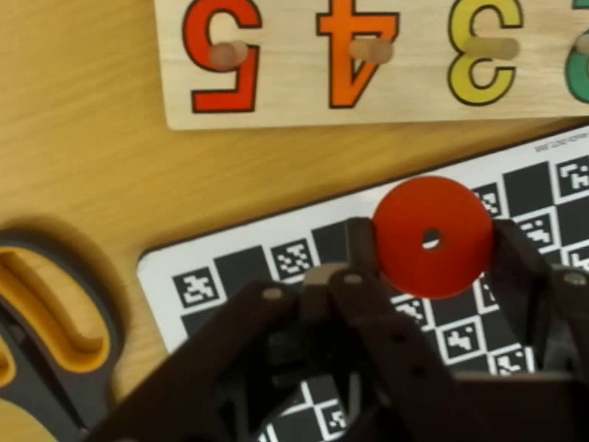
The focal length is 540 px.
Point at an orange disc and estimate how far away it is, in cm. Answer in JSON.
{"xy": [431, 219], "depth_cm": 15.4}
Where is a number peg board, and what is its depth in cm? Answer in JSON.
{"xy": [284, 12], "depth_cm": 18.0}
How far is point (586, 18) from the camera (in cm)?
19.1
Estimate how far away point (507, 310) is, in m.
0.15
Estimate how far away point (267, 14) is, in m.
0.18
